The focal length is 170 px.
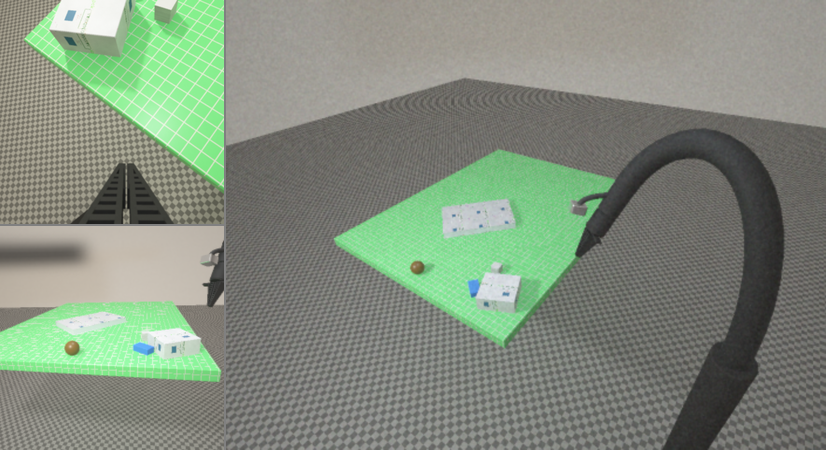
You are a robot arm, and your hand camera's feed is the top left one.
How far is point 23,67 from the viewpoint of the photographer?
124.3 cm

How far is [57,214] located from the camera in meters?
0.907

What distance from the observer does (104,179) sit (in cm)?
90.5

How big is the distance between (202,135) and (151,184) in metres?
0.752

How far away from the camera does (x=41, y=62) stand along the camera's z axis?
4.002 feet

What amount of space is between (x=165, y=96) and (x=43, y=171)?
3.204 ft

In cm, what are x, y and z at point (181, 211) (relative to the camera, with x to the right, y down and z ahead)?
(33.5, 48.2, 78.6)

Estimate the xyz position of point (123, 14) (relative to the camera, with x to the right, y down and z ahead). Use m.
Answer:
(0.014, -0.124, 0.211)

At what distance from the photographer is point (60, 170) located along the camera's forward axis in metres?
0.971

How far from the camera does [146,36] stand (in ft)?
0.789

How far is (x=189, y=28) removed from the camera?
0.230 m

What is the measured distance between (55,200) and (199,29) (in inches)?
40.16

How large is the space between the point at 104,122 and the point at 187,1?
2.628 feet

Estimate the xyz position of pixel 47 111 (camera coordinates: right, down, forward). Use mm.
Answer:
(-407, -1, 1096)

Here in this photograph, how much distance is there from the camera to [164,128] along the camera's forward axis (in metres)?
0.199

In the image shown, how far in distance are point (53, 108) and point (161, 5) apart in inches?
38.77

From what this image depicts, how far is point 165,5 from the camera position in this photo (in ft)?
0.721
